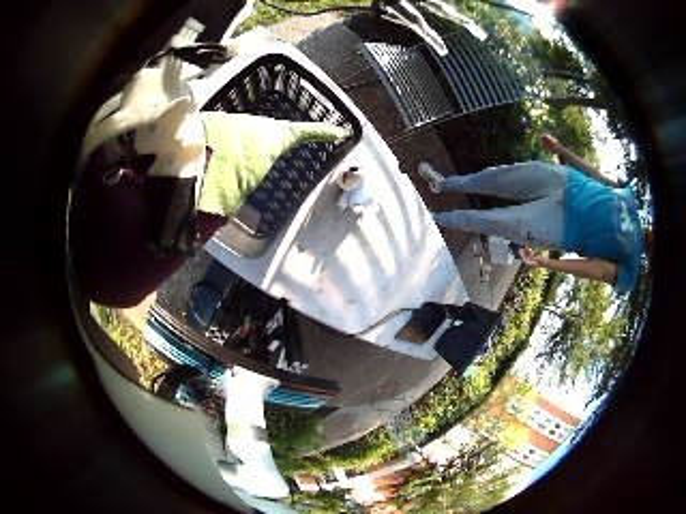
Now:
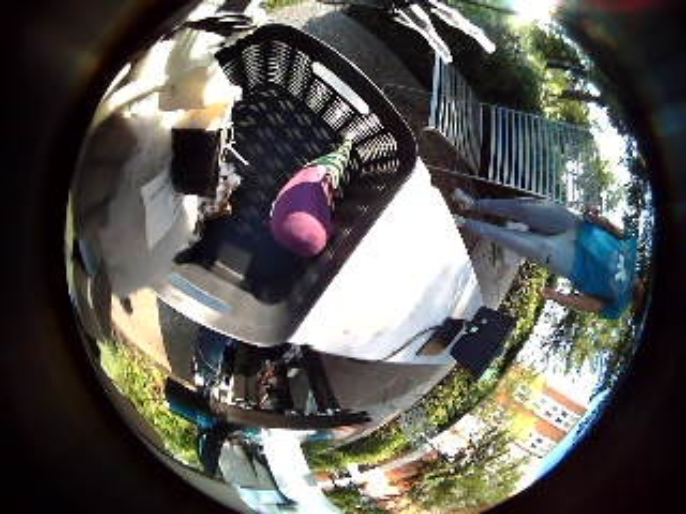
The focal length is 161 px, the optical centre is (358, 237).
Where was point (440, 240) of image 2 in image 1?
[409, 218]
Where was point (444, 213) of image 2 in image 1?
[412, 193]
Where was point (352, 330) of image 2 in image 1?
[325, 290]
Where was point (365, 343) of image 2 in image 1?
[339, 309]
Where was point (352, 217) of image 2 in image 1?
[319, 175]
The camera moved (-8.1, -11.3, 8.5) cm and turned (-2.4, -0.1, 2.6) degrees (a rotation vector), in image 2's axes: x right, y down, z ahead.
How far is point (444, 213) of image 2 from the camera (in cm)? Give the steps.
Same point in image 1: (412, 193)
Lens distortion: too large to triangulate
Depth ≈ 47.6 cm
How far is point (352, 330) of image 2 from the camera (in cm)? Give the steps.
Same point in image 1: (325, 290)
Lens distortion: too large to triangulate
Depth ≈ 43.1 cm
